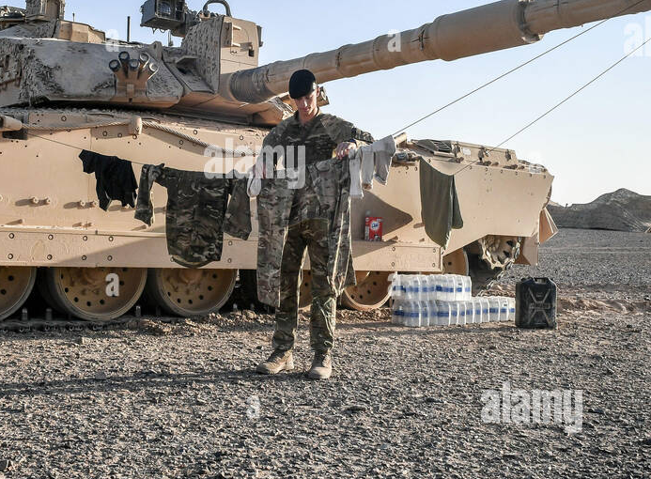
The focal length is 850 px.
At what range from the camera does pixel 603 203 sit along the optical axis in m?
39.8

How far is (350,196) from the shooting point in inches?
250

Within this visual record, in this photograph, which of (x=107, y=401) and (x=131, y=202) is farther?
(x=131, y=202)

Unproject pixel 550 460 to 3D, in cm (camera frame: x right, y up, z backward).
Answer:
(106, -105, -419)

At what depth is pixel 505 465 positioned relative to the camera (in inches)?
161

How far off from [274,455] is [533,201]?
9.60 meters

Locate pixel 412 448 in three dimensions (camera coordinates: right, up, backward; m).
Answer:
(0.43, -1.04, -4.32)

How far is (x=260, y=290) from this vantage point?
6.56 meters

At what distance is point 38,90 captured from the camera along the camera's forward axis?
29.5 ft

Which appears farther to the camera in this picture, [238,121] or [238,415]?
[238,121]

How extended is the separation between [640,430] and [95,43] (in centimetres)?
717

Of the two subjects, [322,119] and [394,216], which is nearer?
[322,119]

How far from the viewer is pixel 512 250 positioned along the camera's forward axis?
13.1 metres

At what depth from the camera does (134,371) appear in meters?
6.11

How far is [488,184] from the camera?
12095mm

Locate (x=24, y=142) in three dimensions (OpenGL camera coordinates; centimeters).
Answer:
(-294, 95, -805)

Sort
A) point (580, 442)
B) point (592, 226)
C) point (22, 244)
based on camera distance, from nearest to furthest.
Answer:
1. point (580, 442)
2. point (22, 244)
3. point (592, 226)

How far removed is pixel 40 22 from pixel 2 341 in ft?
19.6

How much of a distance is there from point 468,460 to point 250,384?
206 centimetres

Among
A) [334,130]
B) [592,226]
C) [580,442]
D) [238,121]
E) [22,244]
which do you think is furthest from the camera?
[592,226]

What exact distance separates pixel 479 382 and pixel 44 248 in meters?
4.39

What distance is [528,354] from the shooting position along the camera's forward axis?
7725 millimetres

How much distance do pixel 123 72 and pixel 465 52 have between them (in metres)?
3.72
